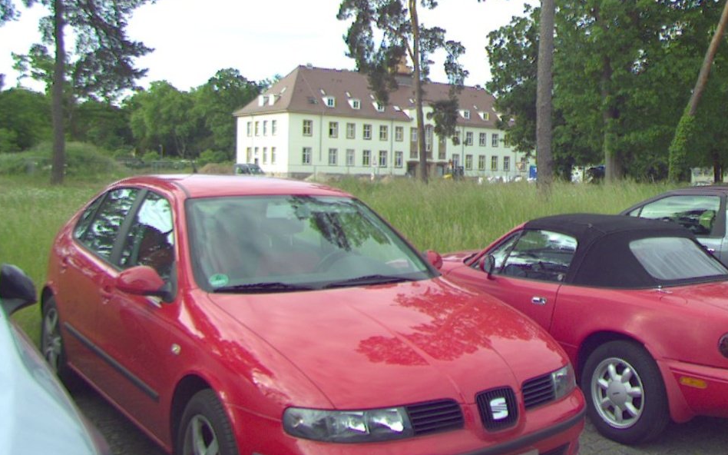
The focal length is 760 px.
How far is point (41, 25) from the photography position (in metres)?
40.7

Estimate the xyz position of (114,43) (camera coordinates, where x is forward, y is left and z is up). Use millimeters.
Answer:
(46159, 14384, 10422)

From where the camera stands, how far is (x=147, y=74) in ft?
150

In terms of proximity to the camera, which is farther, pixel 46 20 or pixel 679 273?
pixel 46 20

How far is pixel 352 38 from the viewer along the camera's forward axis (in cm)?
5502

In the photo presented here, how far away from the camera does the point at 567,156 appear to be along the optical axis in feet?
228

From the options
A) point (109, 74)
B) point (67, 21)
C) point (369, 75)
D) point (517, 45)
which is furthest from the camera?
point (517, 45)

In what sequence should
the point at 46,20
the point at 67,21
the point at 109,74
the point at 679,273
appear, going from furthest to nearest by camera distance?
the point at 67,21 > the point at 109,74 > the point at 46,20 > the point at 679,273

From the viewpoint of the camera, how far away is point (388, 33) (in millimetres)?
56938

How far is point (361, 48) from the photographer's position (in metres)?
54.8

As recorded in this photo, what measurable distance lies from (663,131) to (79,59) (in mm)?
36618

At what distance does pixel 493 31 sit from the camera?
73.1 meters

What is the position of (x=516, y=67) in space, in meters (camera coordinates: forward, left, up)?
(69.61, -14.40, 14.47)

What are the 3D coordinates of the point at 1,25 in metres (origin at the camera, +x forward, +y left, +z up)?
(44.83, 20.02, 10.94)

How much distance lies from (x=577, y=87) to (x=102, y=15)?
29076mm

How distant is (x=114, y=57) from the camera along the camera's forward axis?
45205 mm

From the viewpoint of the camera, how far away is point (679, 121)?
43627mm

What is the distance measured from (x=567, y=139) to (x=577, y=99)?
78.2 ft

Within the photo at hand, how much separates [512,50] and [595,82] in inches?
884

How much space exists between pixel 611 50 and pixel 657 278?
136 ft

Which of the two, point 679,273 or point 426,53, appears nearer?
point 679,273

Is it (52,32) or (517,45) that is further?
(517,45)

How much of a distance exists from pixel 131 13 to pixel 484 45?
127 feet
